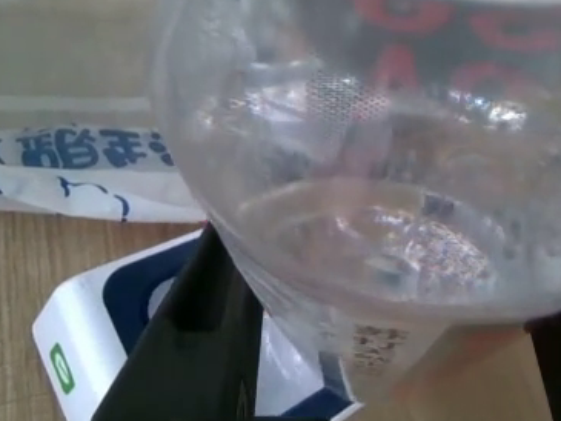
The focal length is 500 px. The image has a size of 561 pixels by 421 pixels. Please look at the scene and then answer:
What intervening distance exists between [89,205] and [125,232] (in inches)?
1.86

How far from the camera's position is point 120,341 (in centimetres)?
17.4

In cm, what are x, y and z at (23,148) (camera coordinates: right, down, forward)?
(-11.5, -2.9, 24.2)

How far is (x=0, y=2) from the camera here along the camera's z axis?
0.264m

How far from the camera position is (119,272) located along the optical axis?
18.4cm

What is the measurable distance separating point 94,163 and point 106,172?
2.4cm

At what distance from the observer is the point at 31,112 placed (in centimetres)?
25.9

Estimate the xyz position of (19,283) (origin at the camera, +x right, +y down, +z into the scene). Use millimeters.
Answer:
(-107, 30, 222)

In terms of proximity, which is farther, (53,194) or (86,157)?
(86,157)

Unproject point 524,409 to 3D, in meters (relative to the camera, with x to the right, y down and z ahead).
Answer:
(0.157, 0.129, 0.310)

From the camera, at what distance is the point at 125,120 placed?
11.00 inches

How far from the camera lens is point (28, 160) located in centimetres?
23.8

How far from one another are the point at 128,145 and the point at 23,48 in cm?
6.9

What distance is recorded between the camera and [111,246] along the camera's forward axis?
24.5 centimetres

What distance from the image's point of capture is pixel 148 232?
255 mm

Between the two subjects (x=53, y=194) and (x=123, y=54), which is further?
(x=123, y=54)

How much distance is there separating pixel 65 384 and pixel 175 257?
2.32 inches

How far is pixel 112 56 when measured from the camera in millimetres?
290

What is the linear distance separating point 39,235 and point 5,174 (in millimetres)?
48

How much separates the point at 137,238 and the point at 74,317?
0.076 meters
